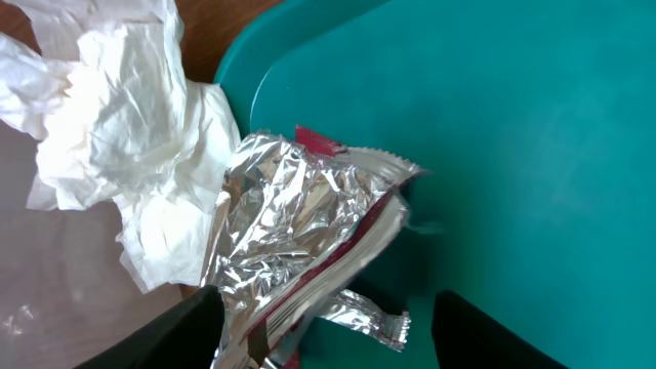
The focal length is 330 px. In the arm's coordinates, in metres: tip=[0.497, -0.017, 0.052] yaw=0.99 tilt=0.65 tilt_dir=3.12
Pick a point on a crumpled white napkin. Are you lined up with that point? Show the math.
Crumpled white napkin: at (124, 133)
Spot straight below the gripper: (330, 299)
Gap right in the image: about -0.087 m
Gap up in the image: about 0.056 m
Image right, in the arm's axes = (cos(yaw), sin(yaw)) = (cos(0.99), sin(0.99)) = (0.549, 0.836)
Image up, in the arm's axes = (-sin(yaw), cos(yaw)) = (-0.836, 0.549)
Move = gap right * image right + gap up * image up = -0.087 * (0.549, 0.836) + 0.056 * (-0.836, 0.549) = (-0.095, -0.042) m
Target = tip + move = (0.497, -0.017) + (-0.095, -0.042) = (0.402, -0.059) m
Length of the move = sqrt((-0.095)^2 + (-0.042)^2) = 0.104 m
Lined up (within 0.02 m)? 0.104 >= 0.02, so no
